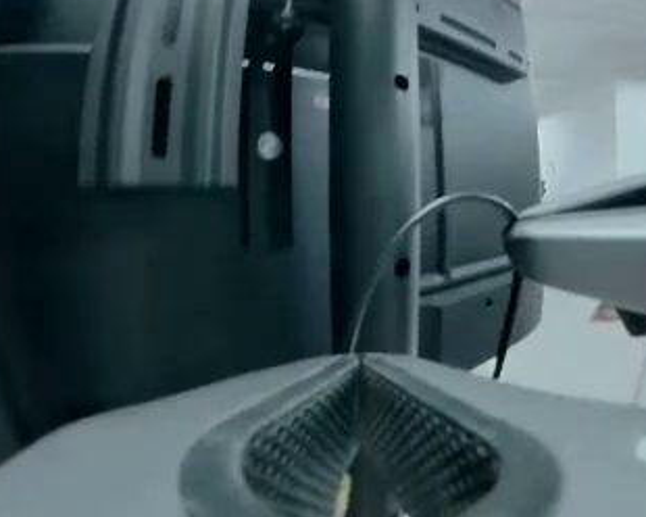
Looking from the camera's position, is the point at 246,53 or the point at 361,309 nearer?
the point at 361,309

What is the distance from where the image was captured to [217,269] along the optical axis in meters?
0.207

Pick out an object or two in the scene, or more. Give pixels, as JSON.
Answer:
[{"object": "thin black cable", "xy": [513, 307]}]

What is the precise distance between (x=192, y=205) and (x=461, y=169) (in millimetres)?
296

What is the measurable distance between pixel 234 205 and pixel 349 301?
0.102m

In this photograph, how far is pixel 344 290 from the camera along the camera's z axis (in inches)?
6.25

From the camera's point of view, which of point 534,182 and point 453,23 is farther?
point 534,182

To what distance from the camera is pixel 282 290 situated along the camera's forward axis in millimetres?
229

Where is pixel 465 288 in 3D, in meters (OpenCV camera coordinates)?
(0.167, 0.039, 0.352)

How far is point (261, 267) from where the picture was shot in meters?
0.220

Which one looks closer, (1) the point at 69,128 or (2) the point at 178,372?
(1) the point at 69,128

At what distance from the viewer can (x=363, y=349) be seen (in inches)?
6.44

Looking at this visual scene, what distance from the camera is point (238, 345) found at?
0.726 ft

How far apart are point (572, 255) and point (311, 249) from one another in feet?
0.555

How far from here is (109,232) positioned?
17.5 cm

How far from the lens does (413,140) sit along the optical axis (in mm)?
144

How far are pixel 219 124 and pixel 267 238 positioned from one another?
0.299 feet

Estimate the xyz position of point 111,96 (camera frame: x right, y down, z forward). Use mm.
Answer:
(-101, -71, 121)
